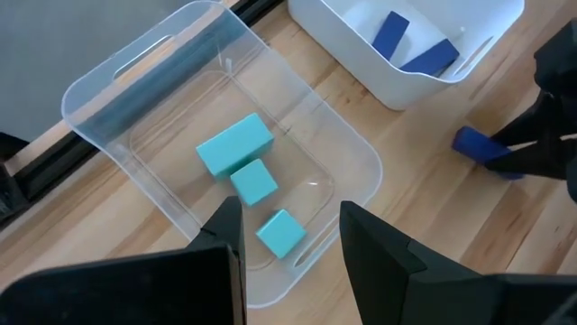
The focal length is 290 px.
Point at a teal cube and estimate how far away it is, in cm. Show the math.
Position in the image: (253, 181)
Edge pixels: (243, 167), (264, 198)
Apparent size = sqrt((264 - 243)^2 + (198 - 167)^2) = 37 px
Real size ≈ 3.0 cm
Depth = focal length * real size / apparent size = 290 * 3.0 / 37 = 23.5 cm
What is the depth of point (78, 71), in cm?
109.7
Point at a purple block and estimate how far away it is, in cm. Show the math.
Position in the image: (391, 32)
Edge pixels: (379, 29), (400, 41)
Apparent size = sqrt((400 - 379)^2 + (41 - 29)^2) = 24 px
Real size ≈ 2.5 cm
Depth = focal length * real size / apparent size = 290 * 2.5 / 24 = 30.2 cm
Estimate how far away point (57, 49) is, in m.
1.104
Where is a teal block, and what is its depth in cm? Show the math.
Position in the image: (237, 145)
Edge pixels: (205, 165), (266, 127)
Apparent size = sqrt((266 - 205)^2 + (165 - 127)^2) = 72 px
Real size ≈ 6.0 cm
Depth = focal length * real size / apparent size = 290 * 6.0 / 72 = 24.2 cm
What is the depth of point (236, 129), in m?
0.246
